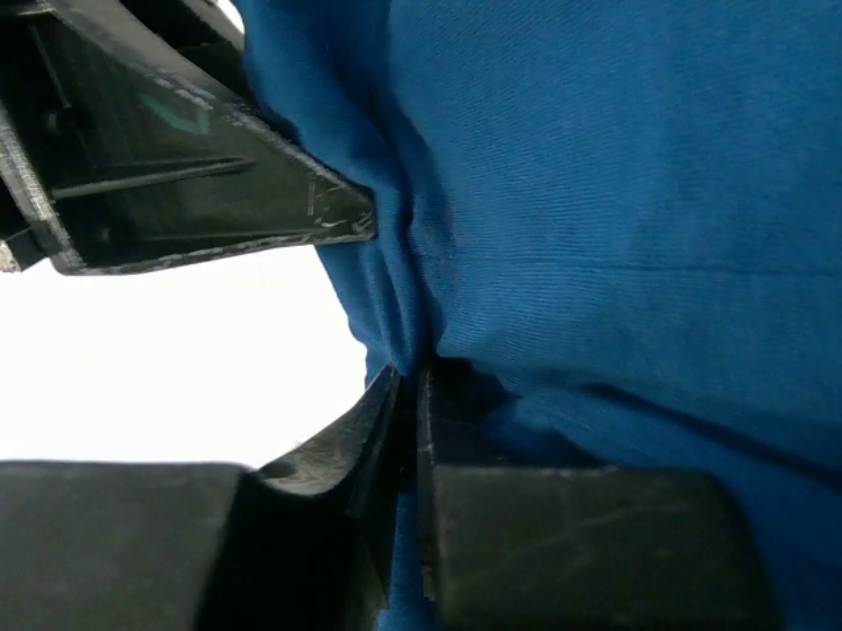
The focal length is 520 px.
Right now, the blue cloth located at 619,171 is 9.1 centimeters from the gripper tips.
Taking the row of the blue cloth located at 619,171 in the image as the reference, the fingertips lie below it.
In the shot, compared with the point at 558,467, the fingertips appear higher.
